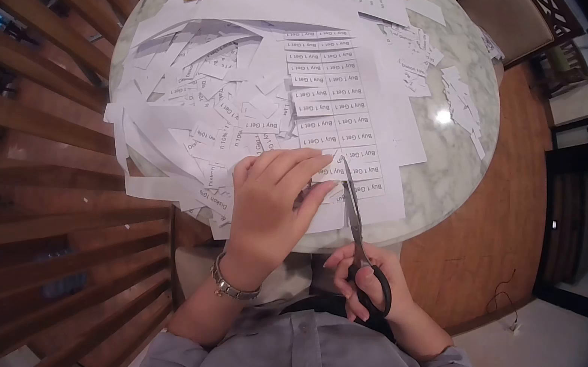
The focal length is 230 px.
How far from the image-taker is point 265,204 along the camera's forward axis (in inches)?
6.51

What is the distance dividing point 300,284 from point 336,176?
0.221 metres

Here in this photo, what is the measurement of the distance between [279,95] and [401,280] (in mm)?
229

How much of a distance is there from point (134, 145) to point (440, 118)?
0.397m

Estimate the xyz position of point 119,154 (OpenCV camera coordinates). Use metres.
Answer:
(-0.232, -0.043, 0.242)

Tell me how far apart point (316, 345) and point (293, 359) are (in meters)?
0.031

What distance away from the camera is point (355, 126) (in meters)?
0.234

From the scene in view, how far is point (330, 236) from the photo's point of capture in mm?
239

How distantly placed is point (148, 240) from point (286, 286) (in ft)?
2.080

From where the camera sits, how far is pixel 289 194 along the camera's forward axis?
168 mm

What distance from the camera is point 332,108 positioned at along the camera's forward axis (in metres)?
0.235

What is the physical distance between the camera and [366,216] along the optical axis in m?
0.225

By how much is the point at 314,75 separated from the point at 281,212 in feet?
0.524

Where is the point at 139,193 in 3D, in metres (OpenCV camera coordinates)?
(-0.195, 0.010, 0.245)

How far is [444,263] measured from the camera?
37.89 inches

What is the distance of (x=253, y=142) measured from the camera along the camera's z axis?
0.782 feet

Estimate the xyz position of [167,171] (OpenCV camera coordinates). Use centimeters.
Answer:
(-14.2, -1.5, 23.3)

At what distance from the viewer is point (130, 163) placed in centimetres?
24.3
